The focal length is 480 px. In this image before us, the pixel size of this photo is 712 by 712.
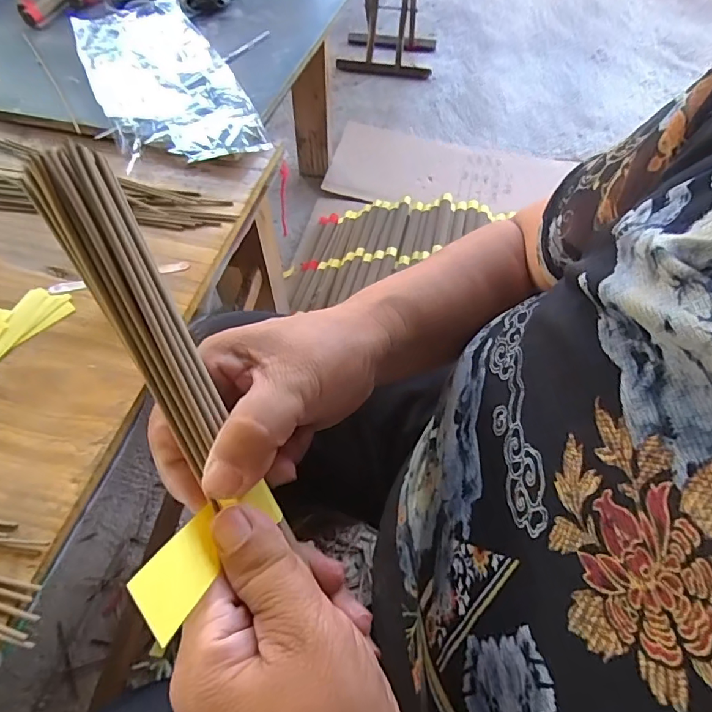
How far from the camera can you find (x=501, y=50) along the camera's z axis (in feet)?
5.172

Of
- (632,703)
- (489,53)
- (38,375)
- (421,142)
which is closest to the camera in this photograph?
(632,703)

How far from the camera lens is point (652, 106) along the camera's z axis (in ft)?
4.554

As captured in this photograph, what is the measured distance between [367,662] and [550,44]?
6.461 feet

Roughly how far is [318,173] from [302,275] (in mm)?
333

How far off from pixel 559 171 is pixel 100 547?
4.083 feet

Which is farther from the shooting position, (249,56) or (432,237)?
(432,237)

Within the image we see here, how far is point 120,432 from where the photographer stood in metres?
0.393

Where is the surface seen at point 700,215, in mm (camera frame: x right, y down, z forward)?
(113, -46, 154)

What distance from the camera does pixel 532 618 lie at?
164 mm

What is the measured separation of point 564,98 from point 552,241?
4.703 feet

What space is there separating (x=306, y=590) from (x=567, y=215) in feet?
0.735

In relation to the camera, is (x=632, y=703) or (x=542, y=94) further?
(x=542, y=94)

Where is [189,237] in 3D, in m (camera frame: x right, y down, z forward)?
(-0.176, -0.128, 0.508)

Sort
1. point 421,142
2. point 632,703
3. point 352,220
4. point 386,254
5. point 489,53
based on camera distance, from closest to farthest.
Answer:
1. point 632,703
2. point 386,254
3. point 352,220
4. point 421,142
5. point 489,53

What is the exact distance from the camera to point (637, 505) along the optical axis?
139 millimetres

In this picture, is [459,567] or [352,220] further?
[352,220]

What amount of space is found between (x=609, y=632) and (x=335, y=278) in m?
0.825

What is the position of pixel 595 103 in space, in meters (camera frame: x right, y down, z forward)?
(0.710, -0.748, 1.378)

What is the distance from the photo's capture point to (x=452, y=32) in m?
1.633

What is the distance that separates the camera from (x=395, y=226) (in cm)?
93.5

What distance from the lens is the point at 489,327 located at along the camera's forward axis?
0.269 metres

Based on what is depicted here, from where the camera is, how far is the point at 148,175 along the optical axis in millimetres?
550
